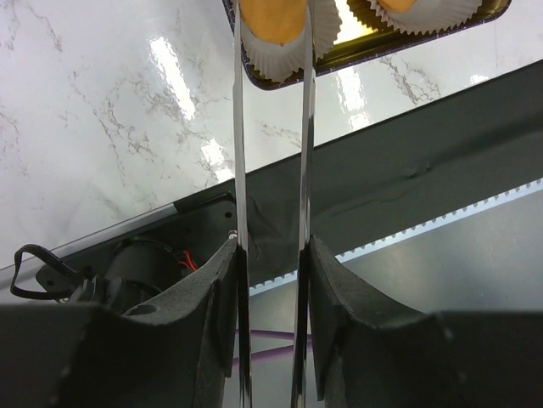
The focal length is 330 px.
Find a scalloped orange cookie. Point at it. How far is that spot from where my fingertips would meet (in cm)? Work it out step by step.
Where the fingertips would meet: at (272, 247), depth ≈ 14.9 cm
Scalloped orange cookie: at (276, 21), depth ≈ 20.1 cm
Ahead = object depth - fingertip depth = 20.1 - 14.9 = 5.2 cm
Right of the fingertips ≈ 0.2 cm
Down from the fingertips ≈ -13.0 cm
Distance = √(ahead² + right² + down²) = √(5.2² + 0.2² + (-13.0)²) = 14.0 cm
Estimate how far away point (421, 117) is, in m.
0.28
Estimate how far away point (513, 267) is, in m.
0.38
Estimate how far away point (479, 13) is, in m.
0.22
